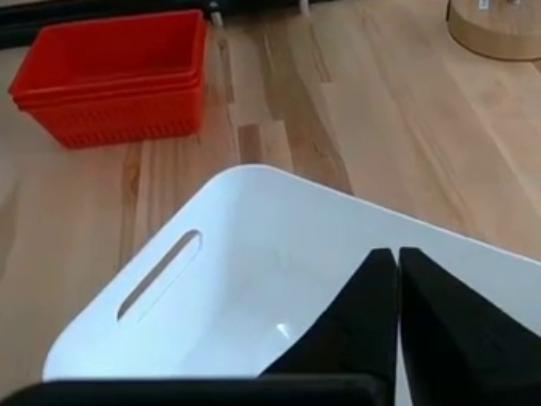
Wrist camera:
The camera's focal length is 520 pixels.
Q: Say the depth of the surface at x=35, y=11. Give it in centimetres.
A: 68.5
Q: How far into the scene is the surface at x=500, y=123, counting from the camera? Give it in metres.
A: 0.449
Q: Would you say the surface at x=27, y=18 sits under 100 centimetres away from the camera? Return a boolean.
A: true
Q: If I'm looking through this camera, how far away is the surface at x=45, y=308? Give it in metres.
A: 0.393
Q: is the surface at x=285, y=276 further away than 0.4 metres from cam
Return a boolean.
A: false
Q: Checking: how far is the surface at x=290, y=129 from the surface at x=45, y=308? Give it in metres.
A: 0.244
